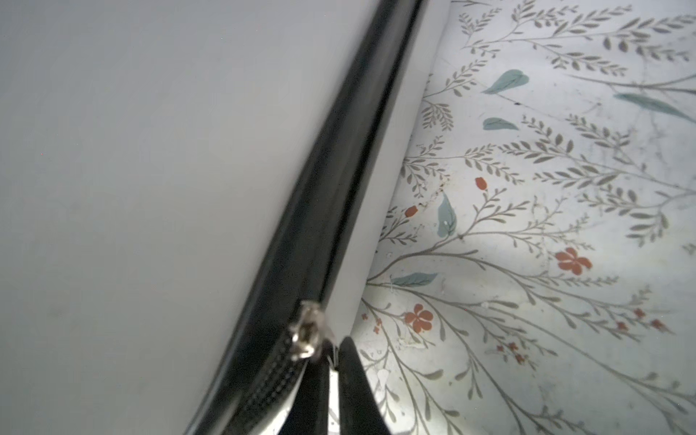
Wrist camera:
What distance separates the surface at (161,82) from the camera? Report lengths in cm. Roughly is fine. Approx. 4cm
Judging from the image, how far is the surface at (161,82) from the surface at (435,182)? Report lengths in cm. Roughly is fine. Approx. 17cm
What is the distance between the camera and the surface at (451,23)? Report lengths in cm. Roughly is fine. Approx. 23cm
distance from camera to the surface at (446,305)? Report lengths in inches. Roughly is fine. Approx. 6in
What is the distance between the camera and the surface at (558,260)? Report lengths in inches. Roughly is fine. Approx. 5in
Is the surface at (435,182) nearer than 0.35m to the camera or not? Yes
